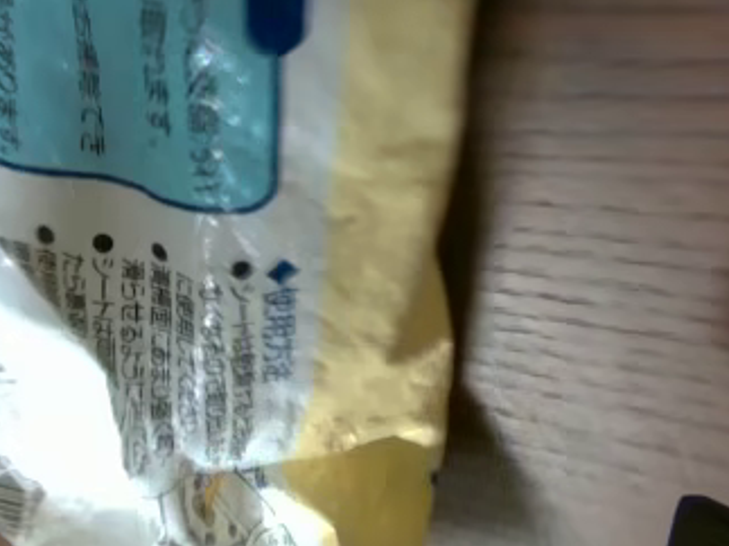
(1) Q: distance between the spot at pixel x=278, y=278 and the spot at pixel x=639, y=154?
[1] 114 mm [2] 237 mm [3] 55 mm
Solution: [3] 55 mm
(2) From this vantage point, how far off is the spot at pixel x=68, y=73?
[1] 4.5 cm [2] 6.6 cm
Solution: [2] 6.6 cm
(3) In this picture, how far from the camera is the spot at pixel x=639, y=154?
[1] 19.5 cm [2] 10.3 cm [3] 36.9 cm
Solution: [2] 10.3 cm
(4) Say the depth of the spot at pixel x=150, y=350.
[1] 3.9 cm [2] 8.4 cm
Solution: [2] 8.4 cm
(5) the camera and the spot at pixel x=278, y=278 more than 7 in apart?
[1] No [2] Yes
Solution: [1] No
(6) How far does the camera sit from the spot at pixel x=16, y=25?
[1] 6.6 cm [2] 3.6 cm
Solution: [1] 6.6 cm
